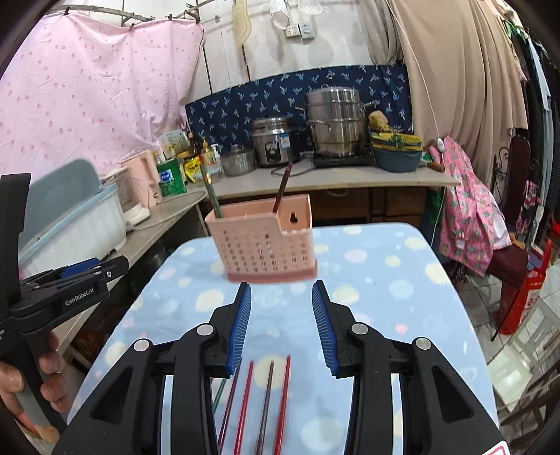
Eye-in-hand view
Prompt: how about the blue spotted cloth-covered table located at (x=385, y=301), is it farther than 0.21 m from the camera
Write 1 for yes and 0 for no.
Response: 1

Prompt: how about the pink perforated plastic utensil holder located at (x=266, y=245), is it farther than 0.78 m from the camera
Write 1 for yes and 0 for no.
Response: 0

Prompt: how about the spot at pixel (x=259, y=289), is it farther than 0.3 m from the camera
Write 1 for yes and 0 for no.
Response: 1

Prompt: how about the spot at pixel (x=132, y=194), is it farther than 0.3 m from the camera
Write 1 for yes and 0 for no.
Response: 1

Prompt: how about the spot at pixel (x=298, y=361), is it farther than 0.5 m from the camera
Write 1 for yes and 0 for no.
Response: 0

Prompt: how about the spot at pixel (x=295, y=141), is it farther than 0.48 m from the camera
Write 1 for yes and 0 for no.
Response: 1

